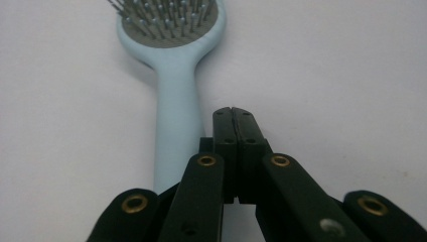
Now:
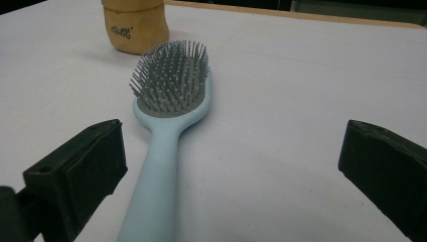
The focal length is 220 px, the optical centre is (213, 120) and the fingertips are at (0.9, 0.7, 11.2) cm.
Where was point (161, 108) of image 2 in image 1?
[162, 33]
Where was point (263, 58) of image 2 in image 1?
out of view
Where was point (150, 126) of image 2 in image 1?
[150, 61]
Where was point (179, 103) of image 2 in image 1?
[186, 23]
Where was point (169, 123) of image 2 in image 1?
[176, 55]
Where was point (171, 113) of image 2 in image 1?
[177, 40]
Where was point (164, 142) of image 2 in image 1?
[177, 83]
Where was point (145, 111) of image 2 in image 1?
[138, 39]
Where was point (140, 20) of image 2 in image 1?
out of view
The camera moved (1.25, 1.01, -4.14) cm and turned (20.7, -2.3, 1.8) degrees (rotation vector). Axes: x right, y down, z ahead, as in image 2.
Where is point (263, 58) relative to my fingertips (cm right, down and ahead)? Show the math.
In image 1: out of view, so can't triangulate
Estimated depth ≈ 27.8 cm
Right of the camera = (x - centre x) * depth / focal length = (263 - 213) * 27.8 / 220 = 6.3 cm
Down from the camera = (y - centre y) * depth / focal length = (58 - 120) * 27.8 / 220 = -7.8 cm
From the fingertips = (right, down, depth) - fingertips = (6.3, -7.8, 27.8) - (0.9, 0.7, 11.2) = (5.4, -8.5, 16.6) cm
Is that point where the fingertips would close? no
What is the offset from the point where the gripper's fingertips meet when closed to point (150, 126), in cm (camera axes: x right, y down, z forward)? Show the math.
In image 1: (150, 61)
Lens distortion: small
Corrected for the turn = (150, 61) rotated by (-20.7, 2.3, -1.8) degrees = (161, 144)
Parallax in y = 144 - 126 = 18 px
Pixels from centre = 144 - 120 = 24 px
Depth = (focal length * move down - pixels from centre * move ahead) / parallax = (220 * 1.01 - 24 * (-4.14)) / 18 = (222.2 - (-99.36)) / 18 = 321.56 / 18 = 17.9 cm
Right of the camera = (x - centre x) * depth / focal length = (150 - 213) * 17.9 / 220 = -5.1 cm
Down from the camera = (y - centre y) * depth / focal length = (126 - 120) * 17.9 / 220 = 0.5 cm
From the fingertips = (right, down, depth) - fingertips = (-5.1, 0.5, 17.9) - (0.9, 0.7, 11.2) = (-6.0, -0.2, 6.7) cm
Is that point where the fingertips would close? no
